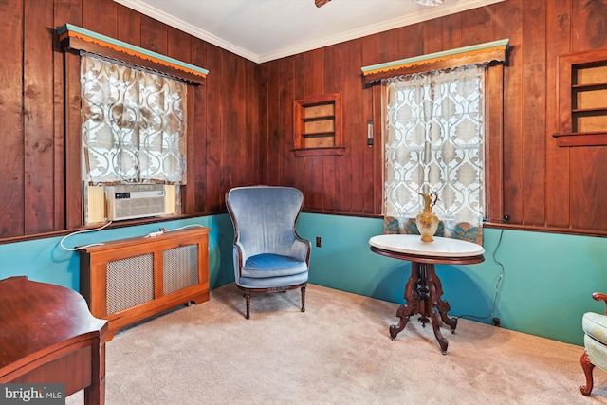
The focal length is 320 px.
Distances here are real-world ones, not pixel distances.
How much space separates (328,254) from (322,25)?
2287mm

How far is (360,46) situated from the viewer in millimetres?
3172

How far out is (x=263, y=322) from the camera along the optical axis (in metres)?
2.60

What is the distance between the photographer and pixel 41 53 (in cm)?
215

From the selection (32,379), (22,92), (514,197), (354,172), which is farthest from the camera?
(354,172)

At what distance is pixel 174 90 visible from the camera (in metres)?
2.95

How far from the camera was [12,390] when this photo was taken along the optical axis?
32.6 inches

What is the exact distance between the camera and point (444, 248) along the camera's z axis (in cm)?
217

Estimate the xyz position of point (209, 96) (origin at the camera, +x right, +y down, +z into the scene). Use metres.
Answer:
(-0.98, -1.10, 3.32)

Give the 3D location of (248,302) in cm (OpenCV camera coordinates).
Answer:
(-45, 83, 267)

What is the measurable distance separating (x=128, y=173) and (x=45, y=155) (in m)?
0.55

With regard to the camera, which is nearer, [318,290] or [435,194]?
[435,194]

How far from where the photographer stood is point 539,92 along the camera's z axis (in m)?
2.38

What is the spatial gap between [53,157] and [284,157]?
216cm

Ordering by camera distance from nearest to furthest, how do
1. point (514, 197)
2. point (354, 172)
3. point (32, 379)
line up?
point (32, 379)
point (514, 197)
point (354, 172)

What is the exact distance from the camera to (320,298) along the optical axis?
3148mm

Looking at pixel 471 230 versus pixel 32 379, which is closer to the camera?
pixel 32 379

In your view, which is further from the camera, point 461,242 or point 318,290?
point 318,290

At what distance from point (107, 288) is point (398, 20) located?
3.26 metres

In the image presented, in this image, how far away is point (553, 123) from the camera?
92.1 inches

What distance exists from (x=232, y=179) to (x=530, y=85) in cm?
287

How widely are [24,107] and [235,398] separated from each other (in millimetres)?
2245

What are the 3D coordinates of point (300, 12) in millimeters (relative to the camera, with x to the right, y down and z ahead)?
(-29, -1666, 2814)
